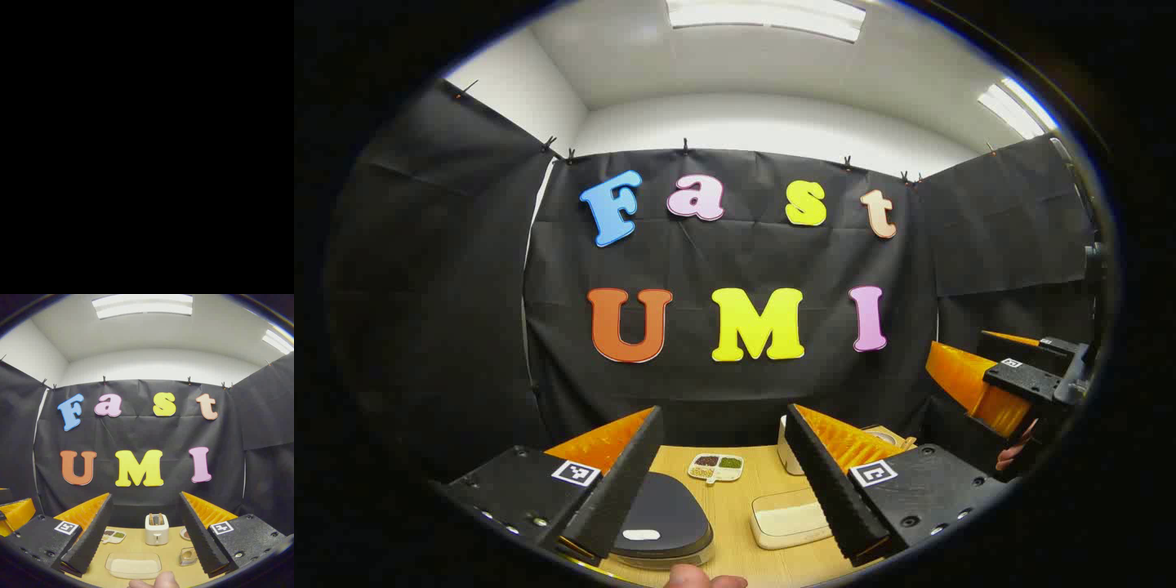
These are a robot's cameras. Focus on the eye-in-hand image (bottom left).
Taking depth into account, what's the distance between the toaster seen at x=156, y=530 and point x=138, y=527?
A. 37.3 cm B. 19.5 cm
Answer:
A
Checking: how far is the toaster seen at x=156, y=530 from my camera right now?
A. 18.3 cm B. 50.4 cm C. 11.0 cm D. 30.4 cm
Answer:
B
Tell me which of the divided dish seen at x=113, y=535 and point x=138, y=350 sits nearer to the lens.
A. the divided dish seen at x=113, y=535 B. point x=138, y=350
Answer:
A
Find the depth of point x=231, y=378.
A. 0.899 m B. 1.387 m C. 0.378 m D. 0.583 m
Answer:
B
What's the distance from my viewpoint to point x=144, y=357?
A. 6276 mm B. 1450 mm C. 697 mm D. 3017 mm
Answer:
B
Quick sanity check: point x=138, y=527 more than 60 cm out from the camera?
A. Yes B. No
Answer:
A
